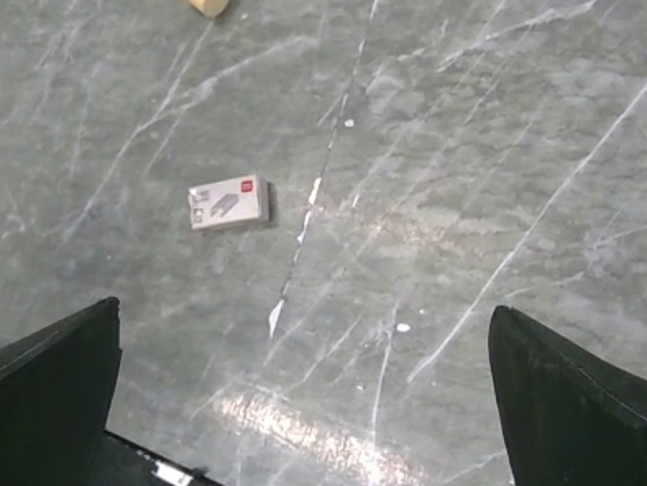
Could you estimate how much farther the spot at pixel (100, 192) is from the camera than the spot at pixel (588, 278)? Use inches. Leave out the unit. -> 5.4
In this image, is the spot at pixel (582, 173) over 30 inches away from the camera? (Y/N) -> N
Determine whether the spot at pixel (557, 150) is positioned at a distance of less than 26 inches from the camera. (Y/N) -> Y
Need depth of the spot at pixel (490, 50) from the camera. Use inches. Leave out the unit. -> 16.3
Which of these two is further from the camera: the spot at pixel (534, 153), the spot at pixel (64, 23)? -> spot at pixel (64, 23)
